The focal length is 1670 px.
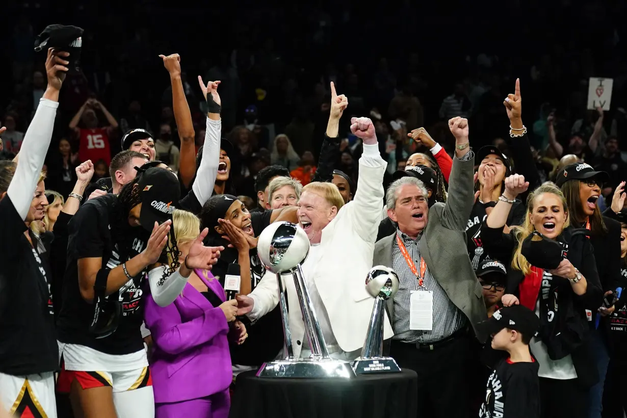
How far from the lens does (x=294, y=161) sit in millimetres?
20875

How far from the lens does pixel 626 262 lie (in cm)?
1176

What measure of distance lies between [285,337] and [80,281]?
38.9 inches

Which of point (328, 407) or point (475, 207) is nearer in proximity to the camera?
point (328, 407)

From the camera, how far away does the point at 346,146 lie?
1975cm

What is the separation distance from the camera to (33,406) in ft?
22.5

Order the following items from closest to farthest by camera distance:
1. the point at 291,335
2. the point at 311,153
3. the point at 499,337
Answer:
the point at 291,335 → the point at 499,337 → the point at 311,153

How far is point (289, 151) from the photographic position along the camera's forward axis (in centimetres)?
2105

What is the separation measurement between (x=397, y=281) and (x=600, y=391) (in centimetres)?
321

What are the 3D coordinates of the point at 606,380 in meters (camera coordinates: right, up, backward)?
(2.09, -1.22, -11.91)

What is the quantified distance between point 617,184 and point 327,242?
11.0 meters

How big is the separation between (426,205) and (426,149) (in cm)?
1055

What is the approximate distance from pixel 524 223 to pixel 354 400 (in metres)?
3.64

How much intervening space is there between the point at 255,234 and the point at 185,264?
2.74m

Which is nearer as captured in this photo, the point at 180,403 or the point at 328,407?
the point at 328,407

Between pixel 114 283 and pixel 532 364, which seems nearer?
pixel 114 283

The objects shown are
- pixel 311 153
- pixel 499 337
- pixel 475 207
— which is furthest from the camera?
pixel 311 153

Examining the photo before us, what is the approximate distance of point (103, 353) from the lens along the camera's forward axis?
25.6 feet

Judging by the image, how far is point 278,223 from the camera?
281 inches

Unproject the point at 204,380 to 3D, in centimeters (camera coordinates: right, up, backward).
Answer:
(-54, -85, -825)

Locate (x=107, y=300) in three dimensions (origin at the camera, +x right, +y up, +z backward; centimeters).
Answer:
(-94, -42, -767)

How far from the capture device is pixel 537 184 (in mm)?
11445

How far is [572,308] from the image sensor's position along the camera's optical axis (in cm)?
978
